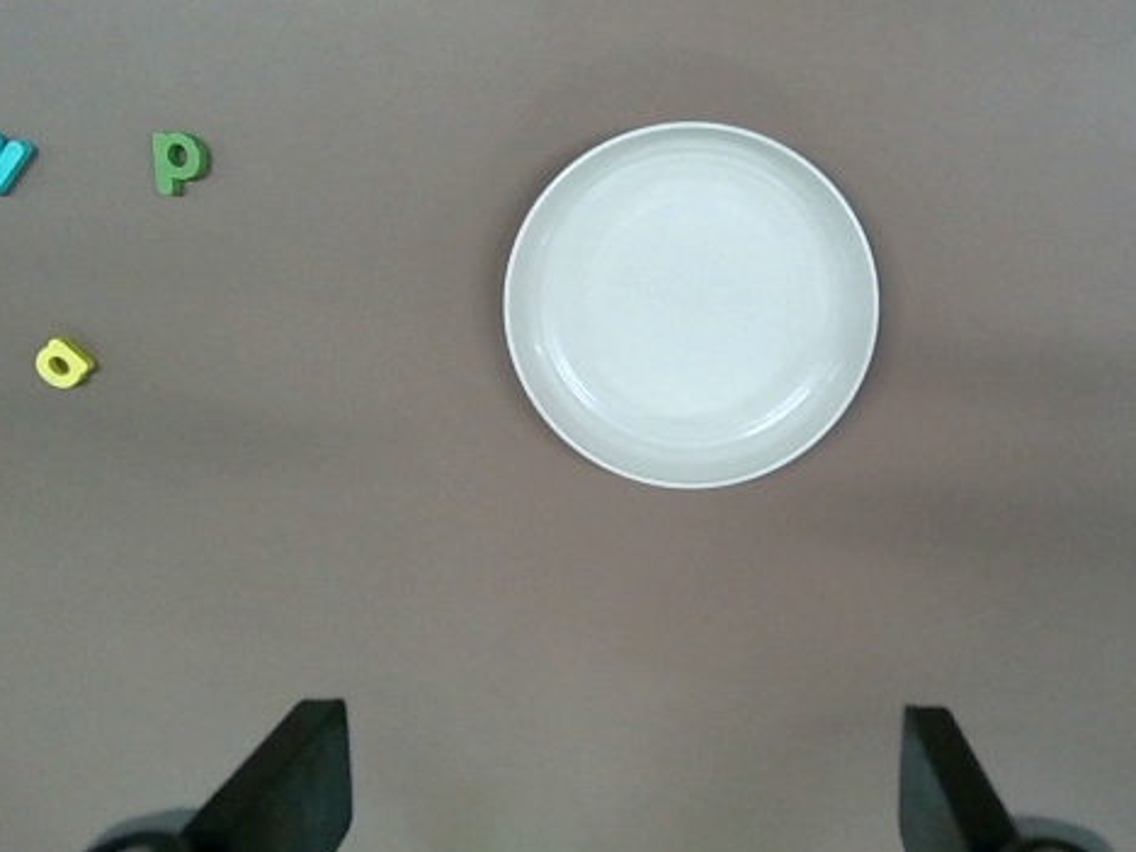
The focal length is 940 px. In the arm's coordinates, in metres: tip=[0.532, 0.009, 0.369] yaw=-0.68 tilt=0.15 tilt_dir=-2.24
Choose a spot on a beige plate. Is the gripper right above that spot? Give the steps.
Beige plate: pixel (690, 304)
Spot straight below the gripper: (667, 318)
Offset right in the picture ≈ 0.014 m
Offset up in the picture ≈ 0.007 m
Picture right, in the arm's axes = (cos(yaw), sin(yaw)) = (cos(-0.68), sin(-0.68)) = (0.778, -0.629)
Picture up, in the arm's axes = (-sin(yaw), cos(yaw)) = (0.629, 0.778)
Move = offset right * picture right + offset up * picture up = 0.014 * (0.778, -0.629) + 0.007 * (0.629, 0.778) = (0.015, -0.003) m
Goal = tip + move = (0.532, 0.009) + (0.015, -0.003) = (0.547, 0.006) m
Distance to move = sqrt(0.015^2 + (-0.003)^2) = 0.015 m
Lined up (within 0.02 m)? 0.015 < 0.02, so yes
